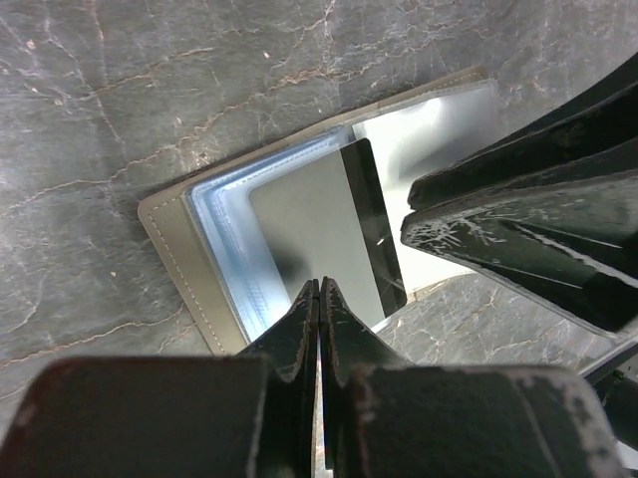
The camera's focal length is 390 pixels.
> How far away from the viewer does pixel (x=138, y=15) sit?
11.5 centimeters
> How far away from the viewer does pixel (x=11, y=290) sit?
11.5 centimeters
> How far away from the viewer does pixel (x=480, y=289) sit?
25.0 centimeters
> How far away from the viewer does pixel (x=373, y=356) sit?
8.0 centimeters
